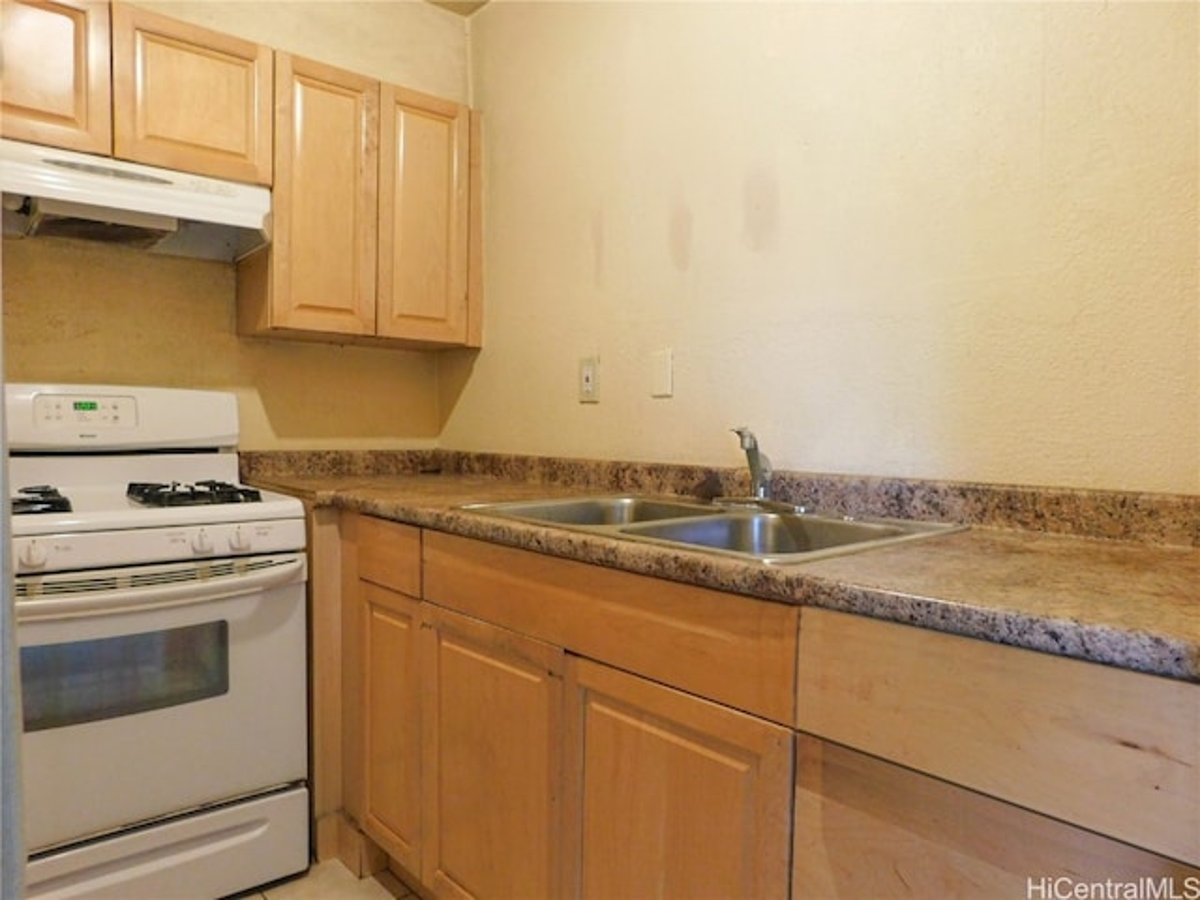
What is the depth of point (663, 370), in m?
1.855
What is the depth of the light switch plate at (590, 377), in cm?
205.1
